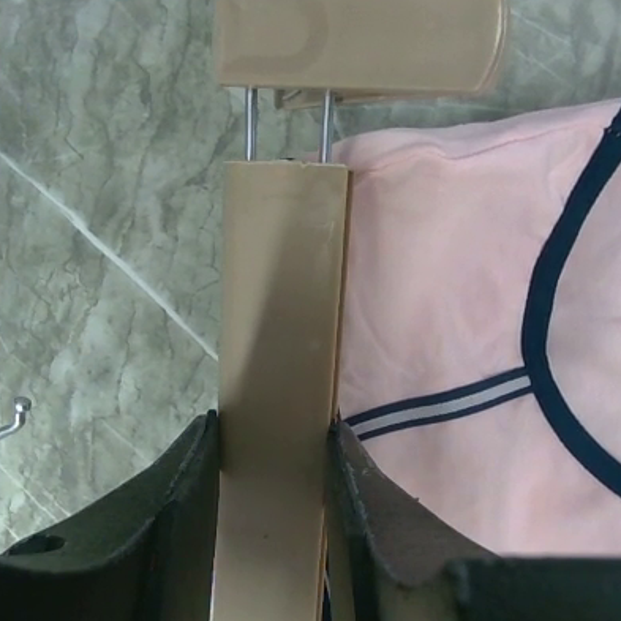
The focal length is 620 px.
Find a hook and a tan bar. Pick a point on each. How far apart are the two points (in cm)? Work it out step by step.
Hook: pixel (22, 403), depth ≈ 20.9 cm
Tan bar: pixel (373, 35), depth ≈ 12.1 cm
Difference in the image plane ≈ 13.4 cm
Depth difference = 20.9 - 12.1 = 8.8 cm
Total distance = sqrt(difference in the image plane^2 + depth difference^2) = sqrt(13.4^2 + 8.8^2) = 16.0 cm
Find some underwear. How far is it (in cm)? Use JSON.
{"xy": [577, 340], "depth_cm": 18.9}
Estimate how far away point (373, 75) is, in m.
0.122
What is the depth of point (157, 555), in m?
0.076
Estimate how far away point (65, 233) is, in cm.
20.6
